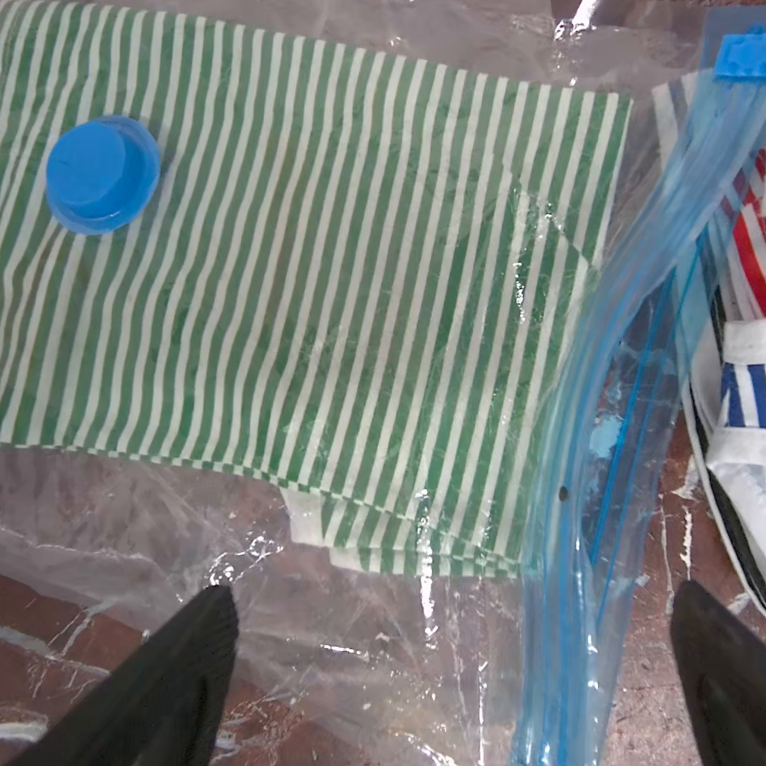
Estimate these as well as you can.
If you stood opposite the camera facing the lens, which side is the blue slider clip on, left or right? Left.
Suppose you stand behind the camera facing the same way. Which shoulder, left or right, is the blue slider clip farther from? Left.
